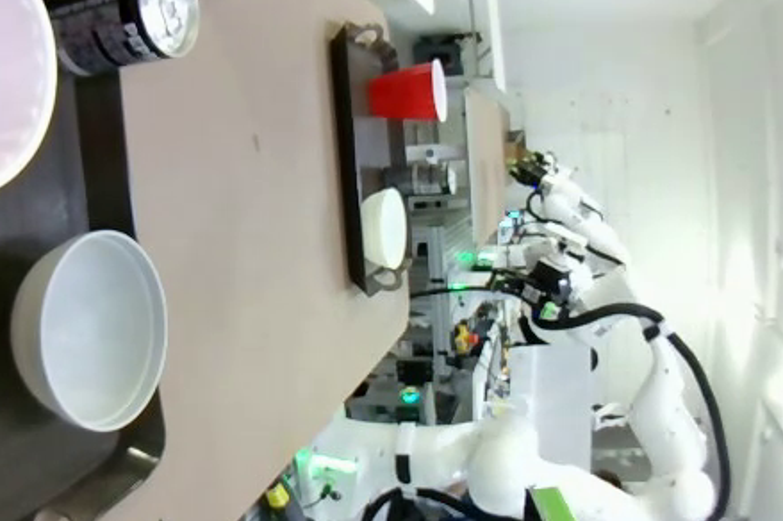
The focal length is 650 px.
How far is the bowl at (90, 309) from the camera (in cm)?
36.3
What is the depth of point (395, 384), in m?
3.019
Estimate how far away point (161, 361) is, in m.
0.388
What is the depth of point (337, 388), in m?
0.845
